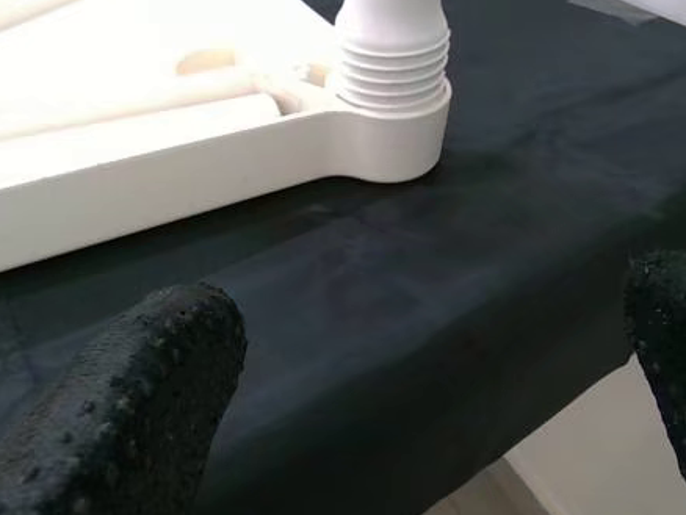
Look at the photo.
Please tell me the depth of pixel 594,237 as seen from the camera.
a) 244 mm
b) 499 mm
a
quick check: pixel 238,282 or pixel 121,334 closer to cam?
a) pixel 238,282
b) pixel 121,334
b
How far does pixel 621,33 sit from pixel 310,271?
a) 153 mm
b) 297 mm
b
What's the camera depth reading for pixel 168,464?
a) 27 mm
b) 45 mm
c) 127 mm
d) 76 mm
d
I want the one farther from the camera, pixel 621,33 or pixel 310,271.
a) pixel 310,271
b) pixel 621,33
b
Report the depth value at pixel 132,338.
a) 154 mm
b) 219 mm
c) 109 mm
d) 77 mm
d
